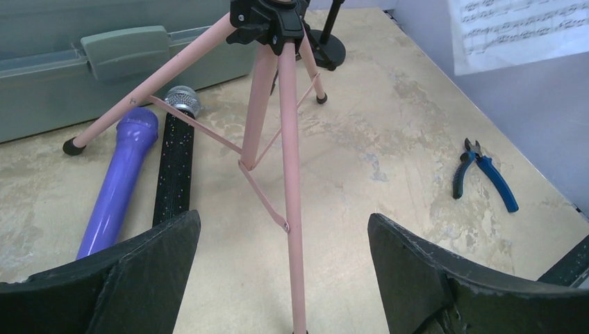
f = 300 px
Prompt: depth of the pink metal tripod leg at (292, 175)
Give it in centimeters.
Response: 25.0 centimeters.

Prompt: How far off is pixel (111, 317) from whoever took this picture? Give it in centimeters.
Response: 7.8 centimeters.

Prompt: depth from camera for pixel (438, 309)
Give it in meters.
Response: 0.075 meters.

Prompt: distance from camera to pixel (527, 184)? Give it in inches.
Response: 22.4 inches.

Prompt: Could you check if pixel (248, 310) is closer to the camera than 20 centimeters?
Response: No.

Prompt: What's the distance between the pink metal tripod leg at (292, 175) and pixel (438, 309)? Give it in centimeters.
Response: 18.2 centimeters.

